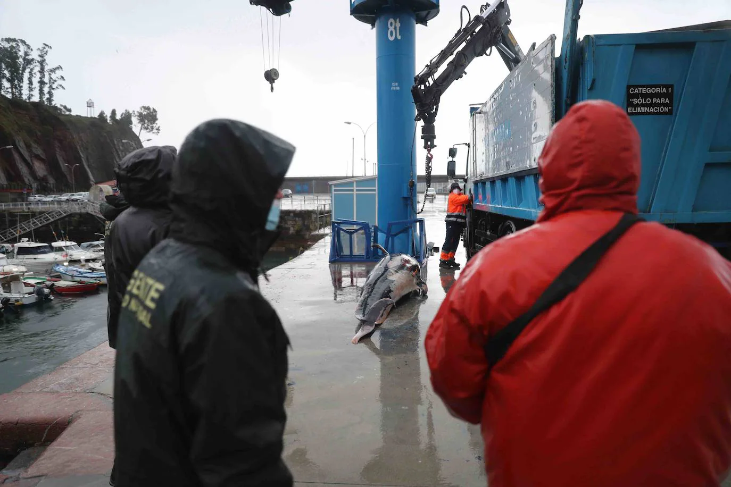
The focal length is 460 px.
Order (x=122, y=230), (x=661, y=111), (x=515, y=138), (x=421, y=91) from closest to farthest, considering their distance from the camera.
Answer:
1. (x=122, y=230)
2. (x=661, y=111)
3. (x=515, y=138)
4. (x=421, y=91)

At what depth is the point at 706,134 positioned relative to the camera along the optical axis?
424 centimetres

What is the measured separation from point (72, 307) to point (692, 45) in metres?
31.4

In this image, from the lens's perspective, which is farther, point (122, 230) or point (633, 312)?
point (122, 230)

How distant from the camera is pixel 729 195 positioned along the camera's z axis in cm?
441

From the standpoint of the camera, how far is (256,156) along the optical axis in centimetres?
127

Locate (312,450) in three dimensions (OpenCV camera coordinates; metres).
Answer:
(-0.36, 1.41, 3.14)

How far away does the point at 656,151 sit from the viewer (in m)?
4.43

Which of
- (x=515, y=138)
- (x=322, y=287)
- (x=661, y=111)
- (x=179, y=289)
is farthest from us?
(x=322, y=287)

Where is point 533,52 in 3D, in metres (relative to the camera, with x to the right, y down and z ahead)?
(2.08, -2.36, 5.71)

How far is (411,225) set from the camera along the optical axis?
10273 millimetres

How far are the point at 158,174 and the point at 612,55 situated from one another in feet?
13.7

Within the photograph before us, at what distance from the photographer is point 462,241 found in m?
17.8

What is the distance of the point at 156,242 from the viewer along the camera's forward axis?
2.53m

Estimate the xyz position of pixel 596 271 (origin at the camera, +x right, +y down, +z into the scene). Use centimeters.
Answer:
(63, 8, 126)

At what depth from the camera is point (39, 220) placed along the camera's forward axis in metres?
45.8

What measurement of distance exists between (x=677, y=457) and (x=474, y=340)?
0.61m

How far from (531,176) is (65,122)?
81814 mm

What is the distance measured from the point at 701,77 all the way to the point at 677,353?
4.15 metres

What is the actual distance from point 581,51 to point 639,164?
3924 mm

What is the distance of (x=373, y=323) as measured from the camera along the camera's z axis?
570 centimetres

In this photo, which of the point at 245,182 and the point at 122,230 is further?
the point at 122,230
